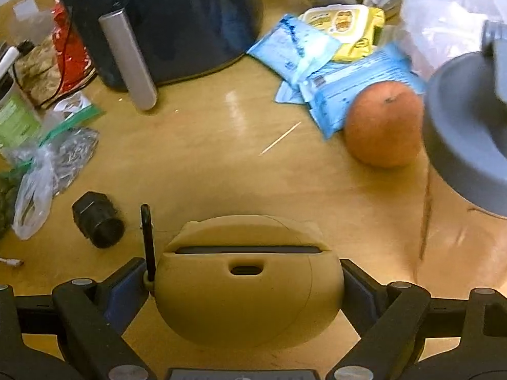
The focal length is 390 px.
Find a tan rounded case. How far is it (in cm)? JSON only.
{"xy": [249, 278], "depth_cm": 11.3}
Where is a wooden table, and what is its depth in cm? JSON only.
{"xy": [298, 175], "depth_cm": 37.1}
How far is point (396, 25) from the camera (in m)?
0.430
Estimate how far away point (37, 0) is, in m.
0.779
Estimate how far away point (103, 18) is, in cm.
39.4
